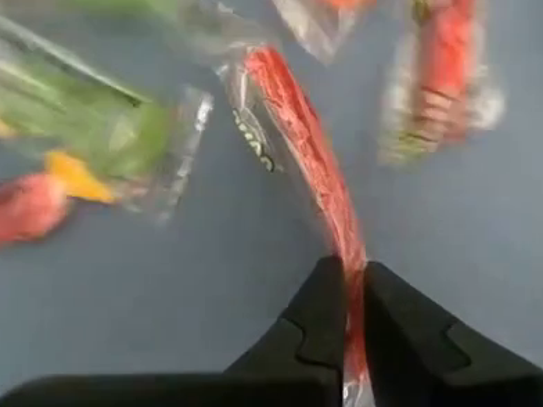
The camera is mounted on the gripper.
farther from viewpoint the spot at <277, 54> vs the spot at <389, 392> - The spot at <277, 54>.
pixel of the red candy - <309, 147>
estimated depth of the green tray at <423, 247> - Not in the image.
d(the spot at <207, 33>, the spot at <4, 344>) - 10.1 cm.
